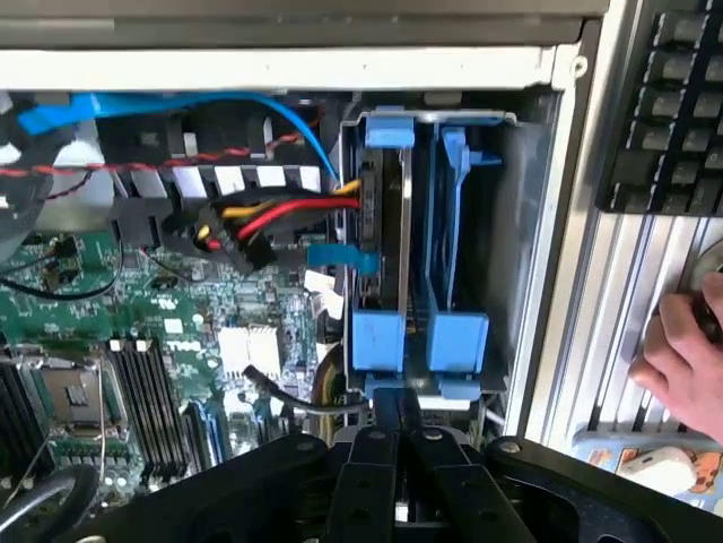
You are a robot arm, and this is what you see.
What depth does the camera see the slatted table near 617,294 at (centimetres)?
Answer:
34.3
What depth does the camera see point 665,266 at (centimetres)?
Answer:
33.2
What depth does the camera see point 92,51 at (centimetres)?
Answer:
13.0
What depth does the camera see point 468,24 at (centimetres)?
Answer:
12.3
What depth does the camera see point 350,229 at (centimetres)?
Answer:
17.3
